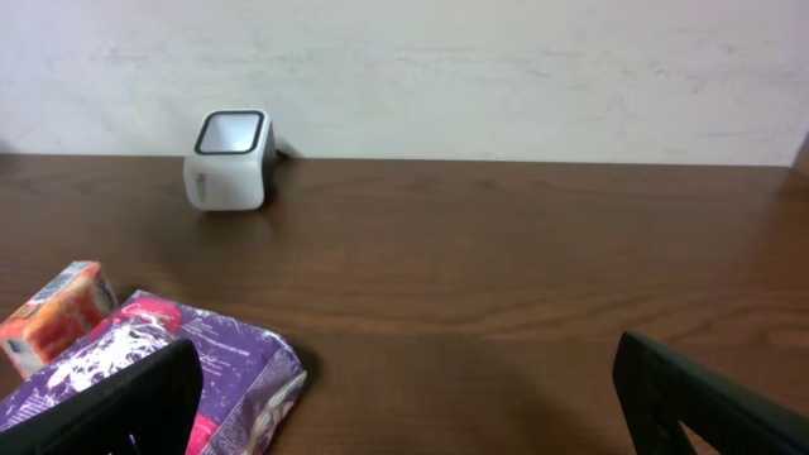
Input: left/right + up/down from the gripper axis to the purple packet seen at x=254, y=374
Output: 3.1 in to the left, 3.7 in down
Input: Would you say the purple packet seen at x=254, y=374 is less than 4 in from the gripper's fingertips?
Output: no
